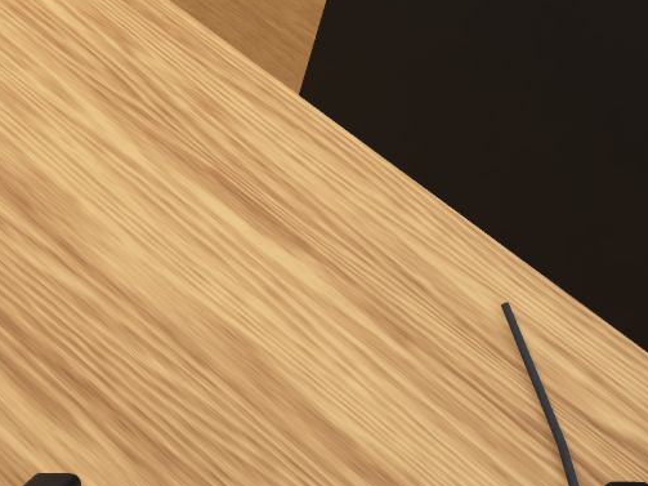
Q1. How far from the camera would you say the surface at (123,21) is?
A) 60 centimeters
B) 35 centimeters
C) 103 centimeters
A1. B) 35 centimeters

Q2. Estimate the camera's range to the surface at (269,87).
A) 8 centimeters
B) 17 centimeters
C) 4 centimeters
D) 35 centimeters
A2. D) 35 centimeters

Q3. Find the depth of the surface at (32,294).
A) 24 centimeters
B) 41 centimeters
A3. A) 24 centimeters

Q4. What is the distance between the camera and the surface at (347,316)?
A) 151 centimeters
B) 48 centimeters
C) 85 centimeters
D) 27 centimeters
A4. D) 27 centimeters

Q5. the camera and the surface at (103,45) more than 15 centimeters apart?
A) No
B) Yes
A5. B) Yes

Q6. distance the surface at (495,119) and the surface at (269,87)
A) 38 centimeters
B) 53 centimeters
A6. A) 38 centimeters

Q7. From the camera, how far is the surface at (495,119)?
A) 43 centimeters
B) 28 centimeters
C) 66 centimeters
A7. C) 66 centimeters

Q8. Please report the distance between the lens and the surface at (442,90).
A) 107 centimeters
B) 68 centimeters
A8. B) 68 centimeters

